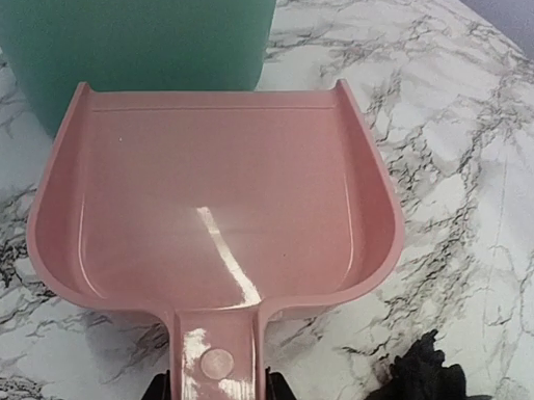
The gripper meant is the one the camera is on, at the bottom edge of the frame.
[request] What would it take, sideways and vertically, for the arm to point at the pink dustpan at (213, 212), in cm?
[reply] left 0.2, then up 2.4
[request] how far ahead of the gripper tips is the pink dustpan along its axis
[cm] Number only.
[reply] 7.1
